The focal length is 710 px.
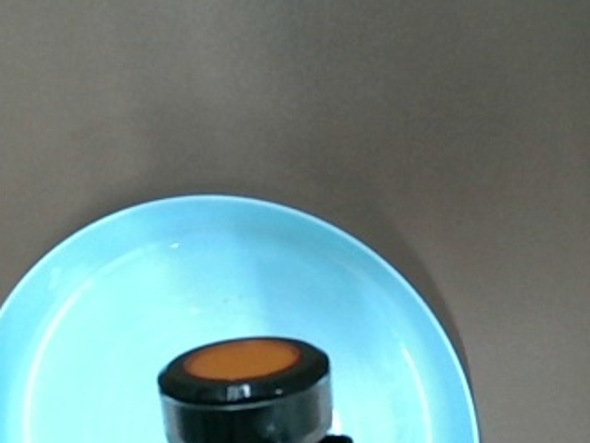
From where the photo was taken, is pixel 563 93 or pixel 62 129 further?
pixel 62 129

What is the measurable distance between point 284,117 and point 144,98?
53 millimetres

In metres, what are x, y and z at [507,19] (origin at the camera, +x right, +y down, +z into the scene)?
(0.074, -0.070, 0.251)

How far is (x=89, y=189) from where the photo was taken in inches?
10.54

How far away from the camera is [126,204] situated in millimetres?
266

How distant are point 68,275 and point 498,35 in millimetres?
174

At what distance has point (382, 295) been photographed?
24.4 cm

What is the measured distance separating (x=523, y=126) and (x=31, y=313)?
0.618 feet

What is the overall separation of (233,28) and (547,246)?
0.137 metres

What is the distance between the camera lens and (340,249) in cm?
24.3

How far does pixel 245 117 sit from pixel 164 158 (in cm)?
3.4

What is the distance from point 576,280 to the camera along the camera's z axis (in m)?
0.248

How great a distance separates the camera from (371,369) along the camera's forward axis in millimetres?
250

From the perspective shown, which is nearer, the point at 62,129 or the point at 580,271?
the point at 580,271

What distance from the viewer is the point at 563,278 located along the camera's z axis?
0.816 feet

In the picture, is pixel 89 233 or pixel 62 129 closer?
pixel 89 233

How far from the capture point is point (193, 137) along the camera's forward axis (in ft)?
0.864

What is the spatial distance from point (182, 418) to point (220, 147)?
0.145 meters

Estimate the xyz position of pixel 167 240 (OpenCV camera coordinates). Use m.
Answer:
(-0.045, 0.007, 0.252)

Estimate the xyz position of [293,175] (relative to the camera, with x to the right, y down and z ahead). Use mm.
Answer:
(-1, -16, 259)

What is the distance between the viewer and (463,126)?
25.2 centimetres
